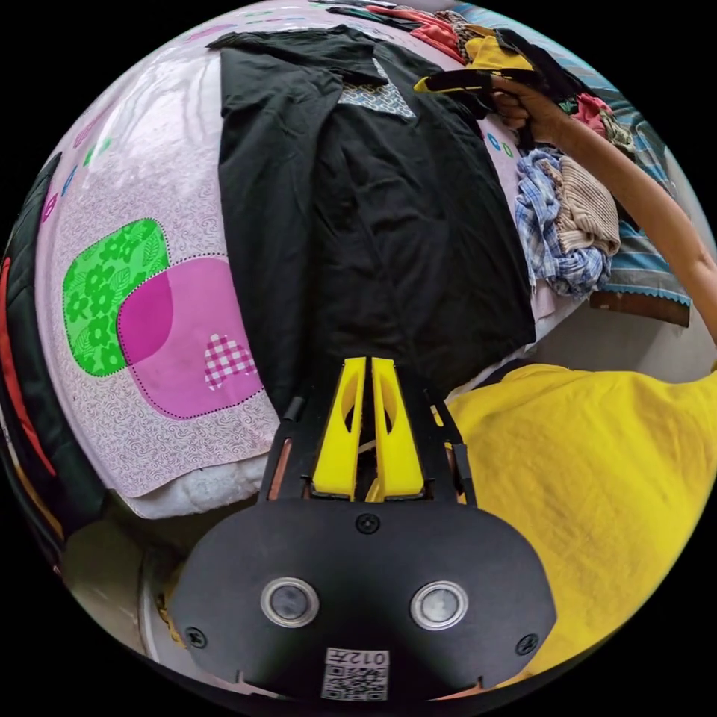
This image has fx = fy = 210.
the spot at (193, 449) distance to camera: 6.9 in.
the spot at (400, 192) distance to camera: 7.9 in.
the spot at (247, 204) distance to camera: 5.8 in.
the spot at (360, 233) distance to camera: 7.7 in.
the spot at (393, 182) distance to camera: 7.6 in.
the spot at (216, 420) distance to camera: 7.0 in.
